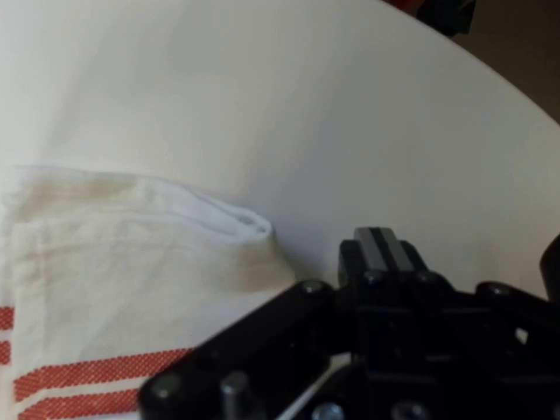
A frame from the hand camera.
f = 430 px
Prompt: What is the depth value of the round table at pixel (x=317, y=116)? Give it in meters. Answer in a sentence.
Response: The round table at pixel (x=317, y=116) appears at a camera distance of 0.229 meters.

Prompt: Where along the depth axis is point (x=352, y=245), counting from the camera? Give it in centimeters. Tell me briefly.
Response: Point (x=352, y=245) is at a depth of 16.1 centimeters.

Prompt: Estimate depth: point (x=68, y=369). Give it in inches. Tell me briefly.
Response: Measured from the camera, point (x=68, y=369) is 7.9 inches away.

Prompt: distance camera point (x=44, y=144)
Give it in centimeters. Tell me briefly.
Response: Along the camera's viewing axis, point (x=44, y=144) is 20.4 centimeters out.

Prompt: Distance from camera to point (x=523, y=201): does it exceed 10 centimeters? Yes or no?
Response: yes

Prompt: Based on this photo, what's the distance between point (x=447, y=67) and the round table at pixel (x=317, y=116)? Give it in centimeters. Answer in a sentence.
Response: In the real scene, point (x=447, y=67) and the round table at pixel (x=317, y=116) are separated by 8.4 centimeters, point to point.

